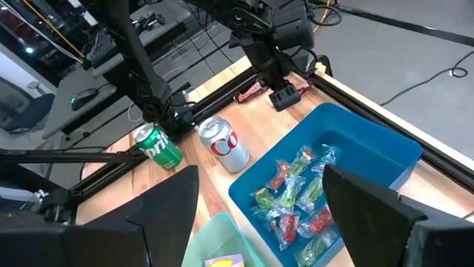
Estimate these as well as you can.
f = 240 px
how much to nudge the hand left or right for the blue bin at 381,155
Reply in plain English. 230 millimetres right.
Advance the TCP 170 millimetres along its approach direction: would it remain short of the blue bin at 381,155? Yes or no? Yes.
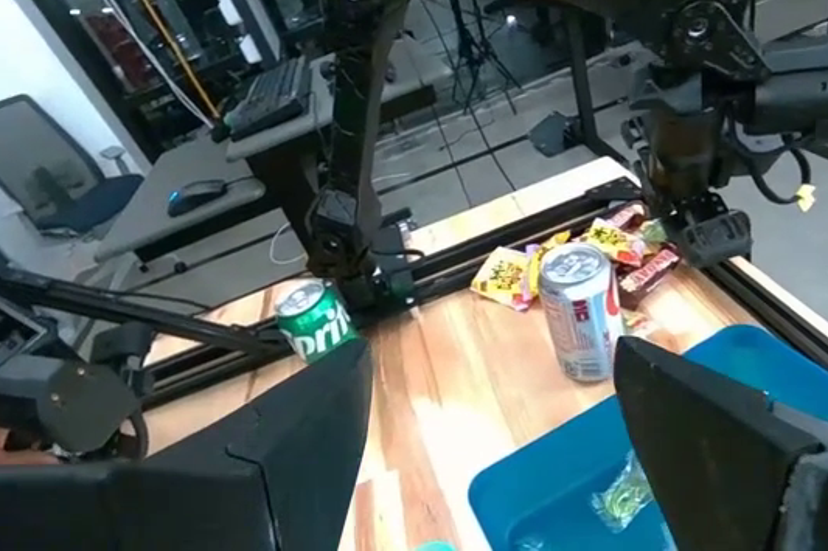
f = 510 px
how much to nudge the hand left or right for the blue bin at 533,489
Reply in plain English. 50 millimetres right.
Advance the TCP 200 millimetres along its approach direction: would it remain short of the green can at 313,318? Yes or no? Yes.
